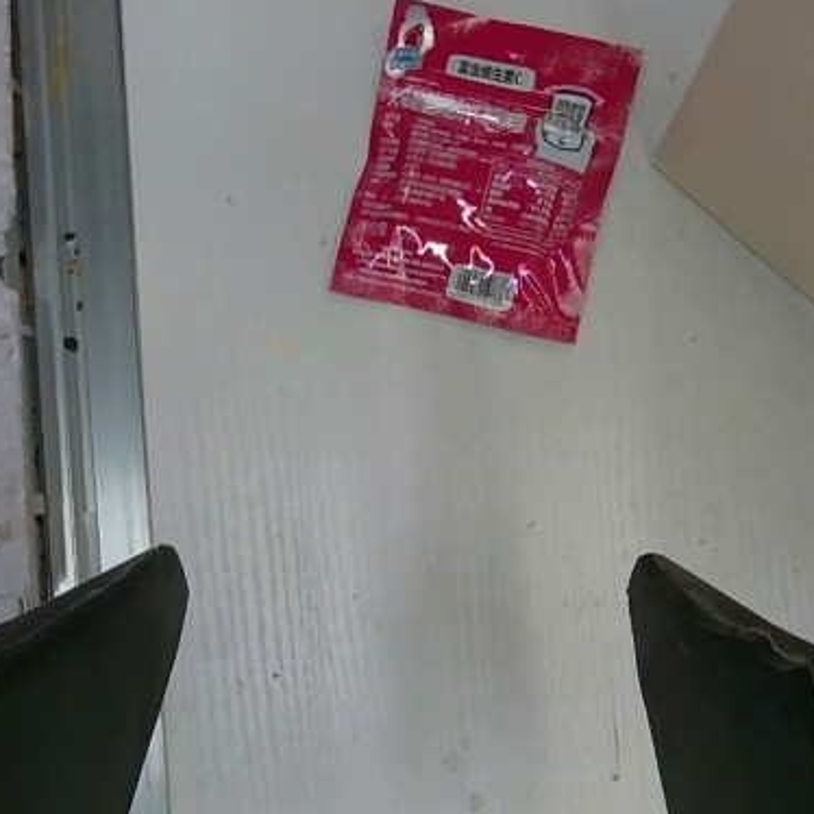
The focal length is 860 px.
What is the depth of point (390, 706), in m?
0.293
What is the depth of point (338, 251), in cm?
30.4
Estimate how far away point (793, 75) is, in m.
0.216
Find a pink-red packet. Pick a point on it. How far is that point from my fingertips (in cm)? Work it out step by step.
Where the fingertips would meet: at (404, 575), depth ~ 14.9 cm
Pink-red packet: at (499, 118), depth ~ 30.2 cm
Forward = object depth - fingertip depth = 30.2 - 14.9 = 15.3 cm
Right of the fingertips ~ 2.7 cm
Down from the fingertips ~ -14.5 cm
Straight-line distance = sqrt(forward**2 + right**2 + down**2) = sqrt(15.3**2 + 2.7**2 + (-14.5)**2) = 21.3 cm
